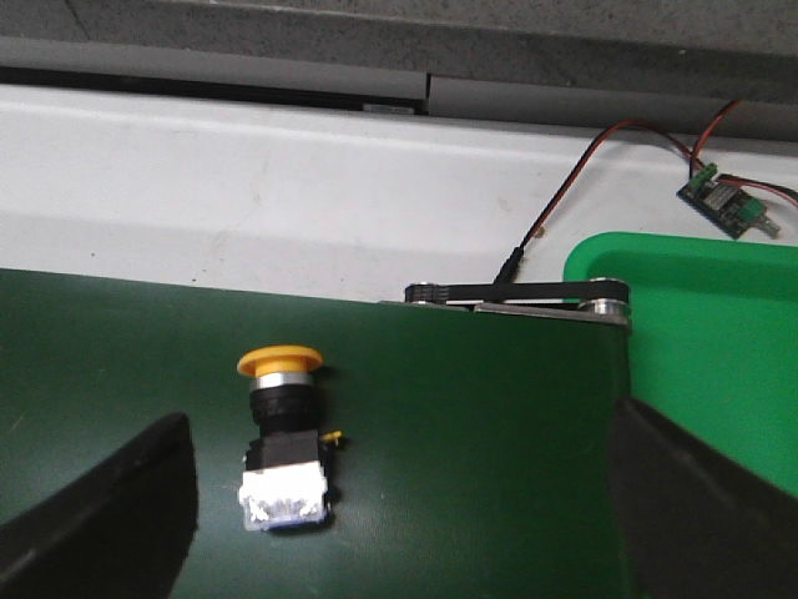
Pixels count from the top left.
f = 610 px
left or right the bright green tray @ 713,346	right
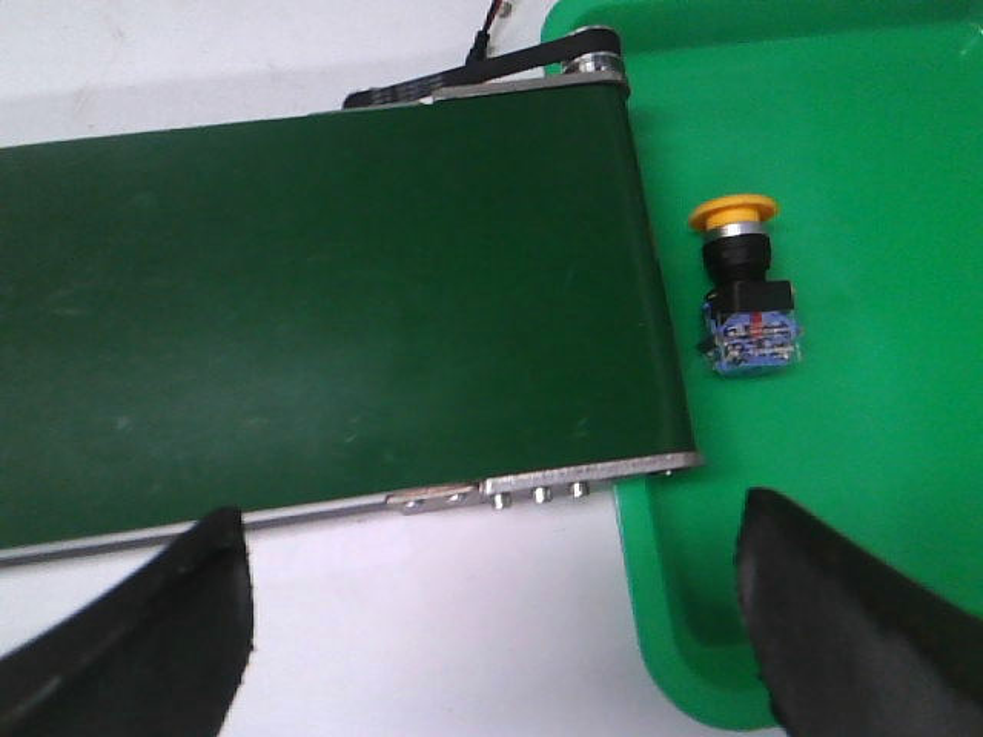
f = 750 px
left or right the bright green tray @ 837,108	right
